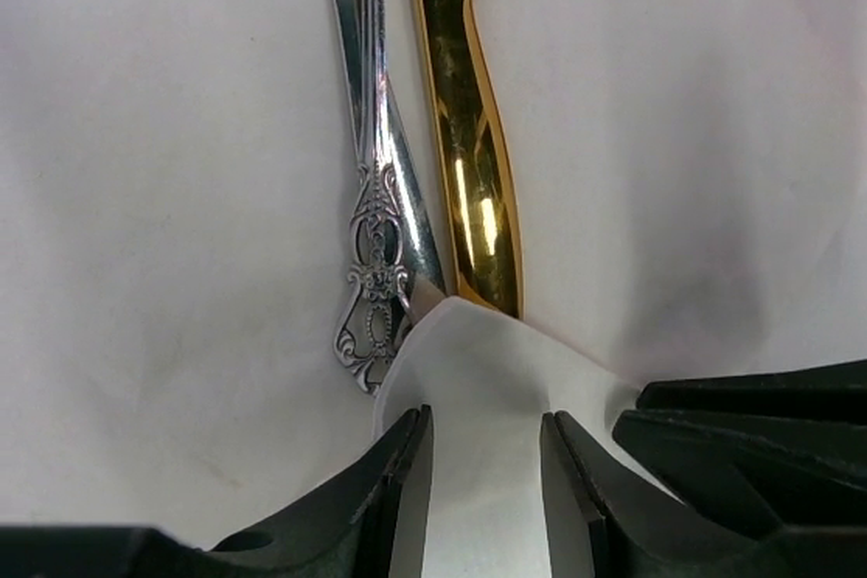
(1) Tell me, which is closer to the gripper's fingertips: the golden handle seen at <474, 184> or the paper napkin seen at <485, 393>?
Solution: paper napkin
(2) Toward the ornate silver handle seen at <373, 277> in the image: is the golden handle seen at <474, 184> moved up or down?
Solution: down
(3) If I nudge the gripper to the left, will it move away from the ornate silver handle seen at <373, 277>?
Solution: no
